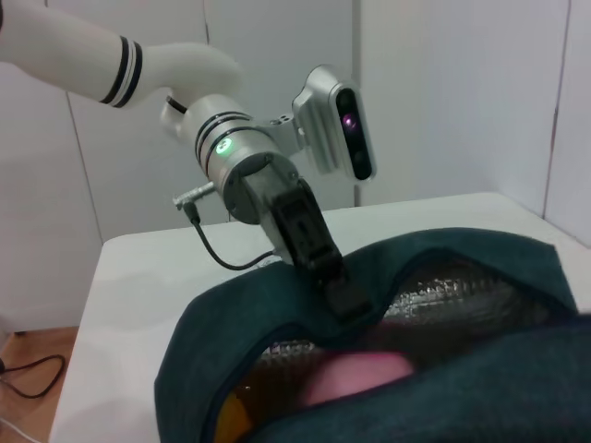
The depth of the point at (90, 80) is 459 mm.
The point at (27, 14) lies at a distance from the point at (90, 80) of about 65 mm.
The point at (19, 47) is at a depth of 420 mm.
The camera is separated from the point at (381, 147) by 1313 mm.
